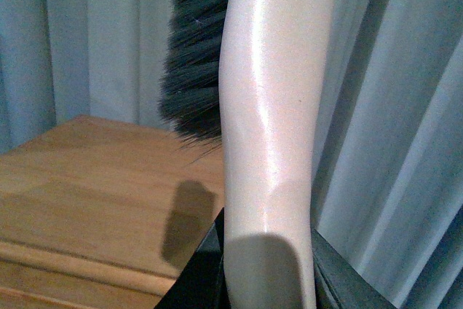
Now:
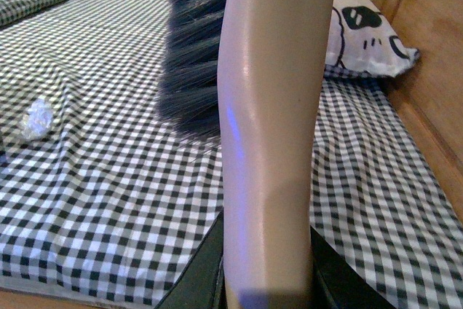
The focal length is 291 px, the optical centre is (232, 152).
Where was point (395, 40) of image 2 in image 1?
hidden
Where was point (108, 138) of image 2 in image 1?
out of view
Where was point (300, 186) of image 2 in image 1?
moved
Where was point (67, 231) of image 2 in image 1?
out of view
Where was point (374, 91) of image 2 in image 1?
hidden
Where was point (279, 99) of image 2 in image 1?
moved
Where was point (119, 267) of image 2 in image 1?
out of view
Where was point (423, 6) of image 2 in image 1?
hidden
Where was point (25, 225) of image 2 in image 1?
out of view
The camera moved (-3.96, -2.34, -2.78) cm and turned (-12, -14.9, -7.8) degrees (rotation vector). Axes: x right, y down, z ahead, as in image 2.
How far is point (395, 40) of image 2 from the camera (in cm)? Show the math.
Match in image 1: hidden, so can't triangulate
Depth by eye ≈ 64.2 cm
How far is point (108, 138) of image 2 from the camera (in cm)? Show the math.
Match in image 1: out of view, so can't triangulate
Depth by eye ≈ 48.4 cm
